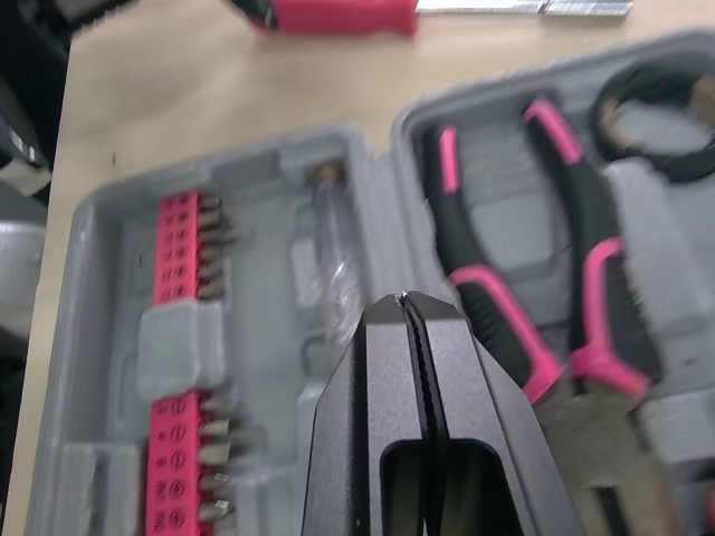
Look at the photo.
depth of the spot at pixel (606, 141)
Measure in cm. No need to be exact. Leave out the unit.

15

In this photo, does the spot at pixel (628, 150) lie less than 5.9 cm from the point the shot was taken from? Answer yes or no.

no

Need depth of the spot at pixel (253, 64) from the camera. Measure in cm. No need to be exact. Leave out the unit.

22

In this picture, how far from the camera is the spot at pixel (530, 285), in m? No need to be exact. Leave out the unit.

0.14

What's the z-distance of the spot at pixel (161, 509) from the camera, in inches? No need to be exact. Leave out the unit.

5

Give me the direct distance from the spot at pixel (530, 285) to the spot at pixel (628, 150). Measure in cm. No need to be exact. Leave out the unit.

6

